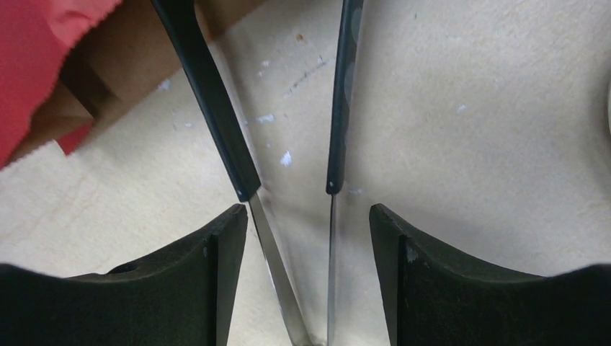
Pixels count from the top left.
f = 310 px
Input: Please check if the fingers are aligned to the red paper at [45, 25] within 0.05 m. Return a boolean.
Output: false
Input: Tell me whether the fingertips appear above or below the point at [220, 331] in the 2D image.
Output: above
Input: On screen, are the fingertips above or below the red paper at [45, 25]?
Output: below
